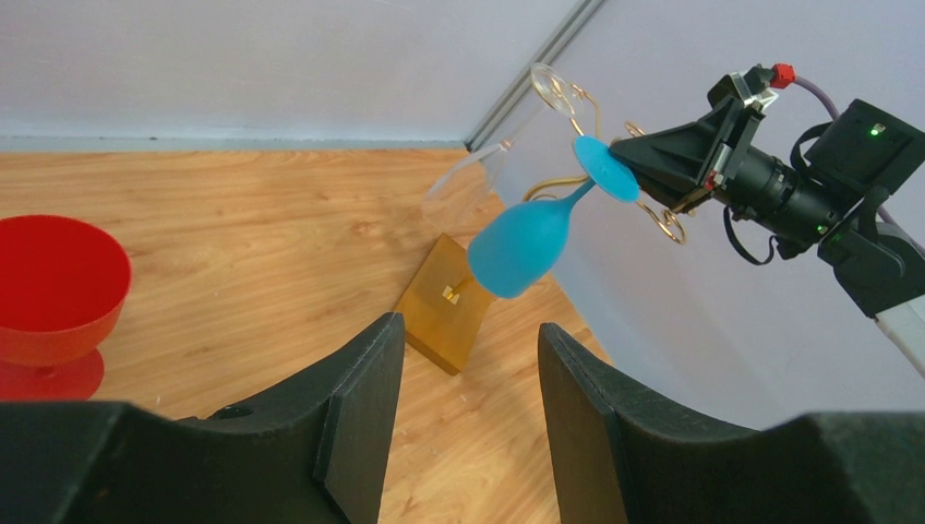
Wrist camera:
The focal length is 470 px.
**Question:** How far should the end effector advance along its axis to be level with the red cup?
**Answer:** approximately 12 centimetres

**Question:** Need the left-right offset of the red cup wrt the fingertips.
**Answer:** left 28 centimetres

